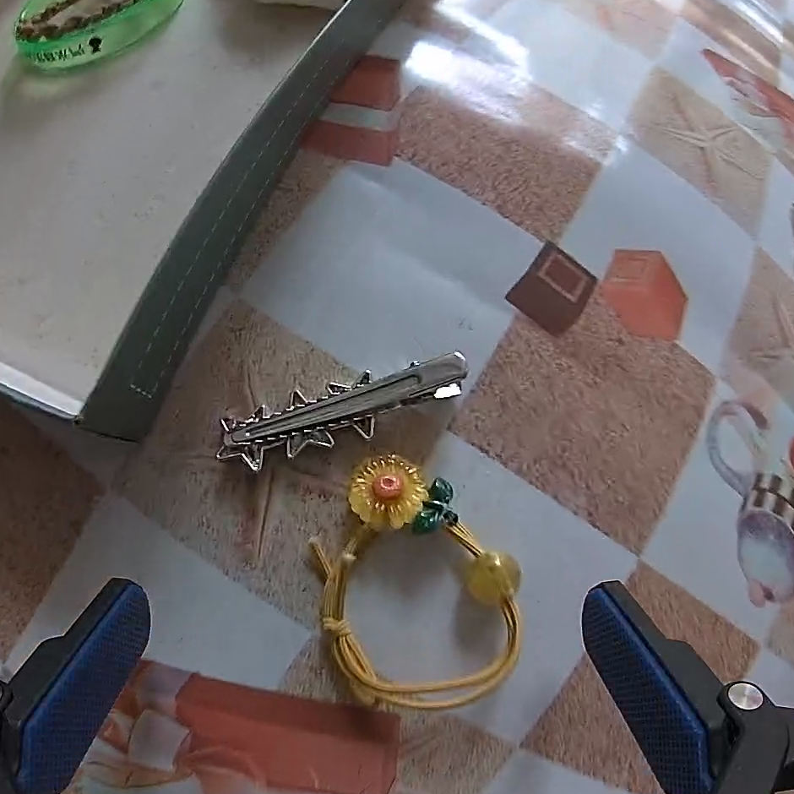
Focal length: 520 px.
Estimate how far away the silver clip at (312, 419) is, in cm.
12.9
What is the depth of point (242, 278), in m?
0.135
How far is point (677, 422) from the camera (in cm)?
13.4
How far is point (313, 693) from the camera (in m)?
0.121
